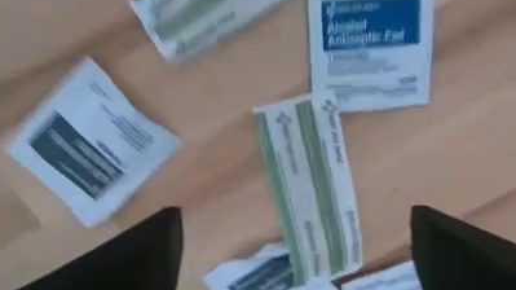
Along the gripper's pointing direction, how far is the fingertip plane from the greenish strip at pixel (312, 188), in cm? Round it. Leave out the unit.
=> 7
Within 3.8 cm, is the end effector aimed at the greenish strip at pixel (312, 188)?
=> Yes.
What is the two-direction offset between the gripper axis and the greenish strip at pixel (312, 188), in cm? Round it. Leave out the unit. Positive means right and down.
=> (1, 2)
